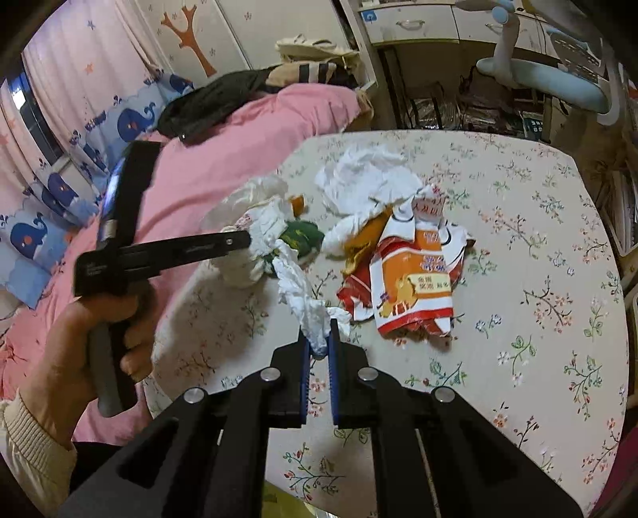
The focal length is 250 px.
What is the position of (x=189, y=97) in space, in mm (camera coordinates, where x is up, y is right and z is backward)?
(898, -683, -922)

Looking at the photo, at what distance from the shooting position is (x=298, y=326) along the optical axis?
20.7 cm

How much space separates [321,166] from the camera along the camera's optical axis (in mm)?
368

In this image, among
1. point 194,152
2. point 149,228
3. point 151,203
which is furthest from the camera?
point 194,152

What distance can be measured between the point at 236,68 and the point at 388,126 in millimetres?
943

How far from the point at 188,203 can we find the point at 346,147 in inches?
11.01

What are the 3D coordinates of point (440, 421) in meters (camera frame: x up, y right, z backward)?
(-0.044, 0.035, -0.054)

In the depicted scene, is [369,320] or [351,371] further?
[369,320]

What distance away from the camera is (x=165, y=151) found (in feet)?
1.949

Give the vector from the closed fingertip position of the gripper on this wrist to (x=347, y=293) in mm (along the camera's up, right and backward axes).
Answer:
(16, 22, -69)

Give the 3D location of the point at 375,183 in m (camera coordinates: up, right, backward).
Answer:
(0.100, 0.066, -0.274)

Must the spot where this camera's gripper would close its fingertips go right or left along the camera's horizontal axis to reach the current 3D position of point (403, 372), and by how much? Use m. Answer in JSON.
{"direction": "right", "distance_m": 0.058}

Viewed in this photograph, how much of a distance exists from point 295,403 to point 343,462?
4.18 inches

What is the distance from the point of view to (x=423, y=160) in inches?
11.83

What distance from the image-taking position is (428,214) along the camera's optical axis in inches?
8.36

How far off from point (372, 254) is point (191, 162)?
46.4 cm

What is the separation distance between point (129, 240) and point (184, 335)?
0.146 meters

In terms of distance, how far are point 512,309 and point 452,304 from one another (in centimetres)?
5.3

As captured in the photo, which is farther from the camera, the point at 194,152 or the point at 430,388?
the point at 194,152

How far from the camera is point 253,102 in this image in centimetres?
60.0

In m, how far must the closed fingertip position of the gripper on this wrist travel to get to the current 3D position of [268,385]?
0.059

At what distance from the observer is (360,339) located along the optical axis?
0.182 metres

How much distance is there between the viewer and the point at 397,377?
0.153 meters

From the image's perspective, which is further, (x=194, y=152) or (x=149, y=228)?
(x=194, y=152)

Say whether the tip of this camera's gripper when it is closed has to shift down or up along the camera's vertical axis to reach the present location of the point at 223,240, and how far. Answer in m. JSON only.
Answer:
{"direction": "up", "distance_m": 0.057}

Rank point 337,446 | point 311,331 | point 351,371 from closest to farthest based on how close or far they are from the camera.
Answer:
point 351,371, point 311,331, point 337,446

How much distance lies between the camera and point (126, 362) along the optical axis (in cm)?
13.4
